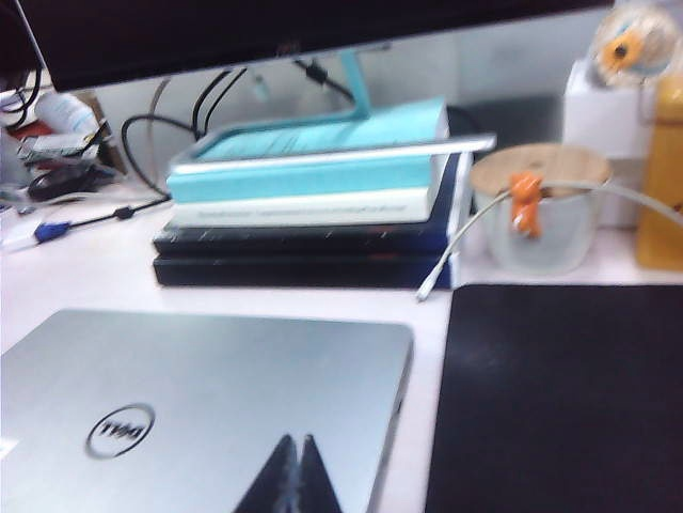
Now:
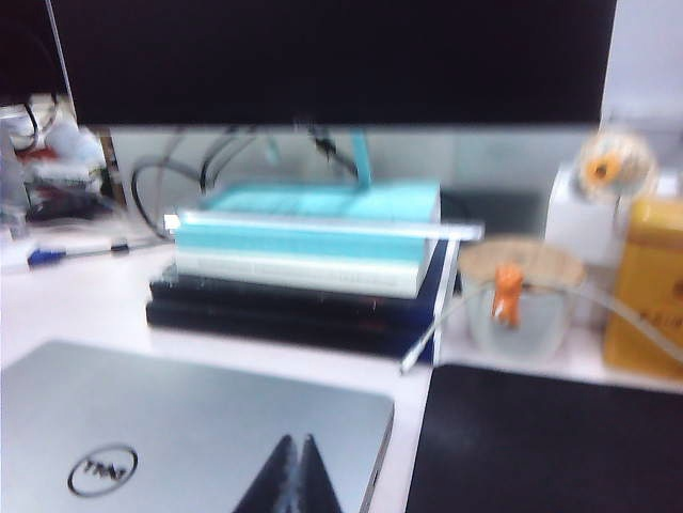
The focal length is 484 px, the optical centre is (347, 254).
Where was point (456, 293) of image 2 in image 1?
[472, 212]
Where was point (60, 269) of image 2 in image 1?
[66, 240]
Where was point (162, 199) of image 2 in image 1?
[158, 157]
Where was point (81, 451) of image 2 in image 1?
[98, 414]
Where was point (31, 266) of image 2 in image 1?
[38, 240]
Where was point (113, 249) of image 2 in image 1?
[116, 213]
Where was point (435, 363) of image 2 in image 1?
[455, 286]
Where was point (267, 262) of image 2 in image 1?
[267, 203]
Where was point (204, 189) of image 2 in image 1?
[197, 139]
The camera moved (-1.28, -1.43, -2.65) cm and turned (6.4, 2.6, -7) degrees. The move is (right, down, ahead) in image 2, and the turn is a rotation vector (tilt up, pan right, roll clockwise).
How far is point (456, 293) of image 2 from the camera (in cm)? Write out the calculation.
Same point in image 1: (472, 212)
Lens distortion: small
With the camera's turn undone = (472, 212) rotated by (-6.4, -2.6, 7) degrees = (450, 280)
Disparity in y = 280 - 293 = -13 px
Pixels from centre = 280 - 254 = 26 px
Depth = (focal length × move down - pixels from centre × move ahead) / disparity = (484 × (-1.43) - 26 × (-2.65)) / (-13) = (-692.12 - (-68.9)) / (-13) = -623.22 / (-13) = 47.9 cm
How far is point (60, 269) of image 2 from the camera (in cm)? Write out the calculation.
Same point in image 1: (66, 240)
Lens distortion: small
With the camera's turn undone = (66, 240) rotated by (-6.4, -2.6, 7) degrees = (37, 258)
Disparity in x = 37 - 60 = -23 px
Pixels from centre = 37 - 347 = -310 px
Depth = (focal length × move right - pixels from centre × move ahead) / disparity = (484 × (-1.28) - (-310) × (-2.65)) / (-23) = (-619.52 - 821.5) / (-23) = -1441.02 / (-23) = 62.7 cm
